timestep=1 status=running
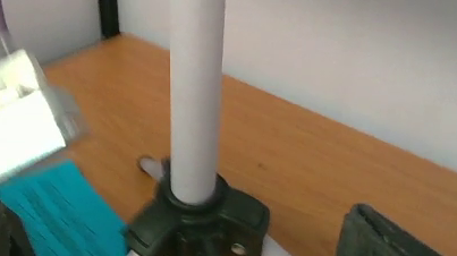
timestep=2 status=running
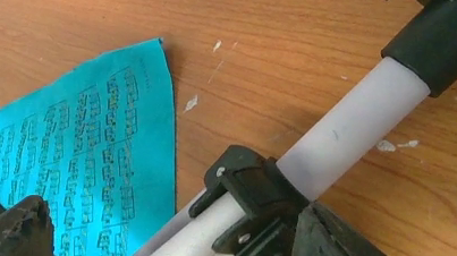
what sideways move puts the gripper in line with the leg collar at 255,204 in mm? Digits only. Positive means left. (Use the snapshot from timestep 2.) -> -25
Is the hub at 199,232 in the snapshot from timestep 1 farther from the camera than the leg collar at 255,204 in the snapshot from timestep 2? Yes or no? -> Yes.
